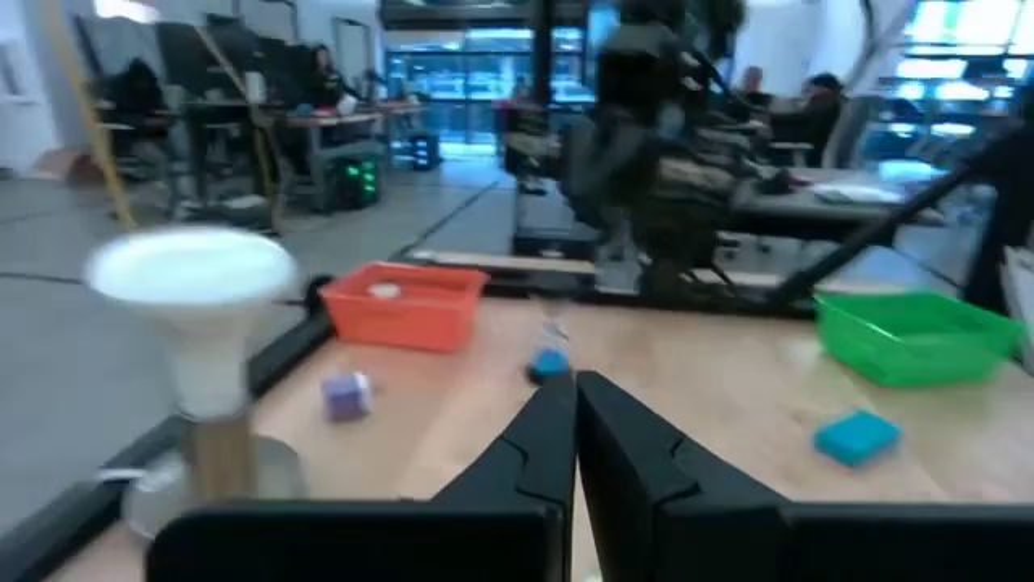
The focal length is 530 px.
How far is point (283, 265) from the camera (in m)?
0.292
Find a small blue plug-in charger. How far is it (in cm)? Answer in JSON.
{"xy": [852, 438], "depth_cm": 39.3}
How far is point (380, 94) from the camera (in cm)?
457.9
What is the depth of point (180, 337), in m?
0.266
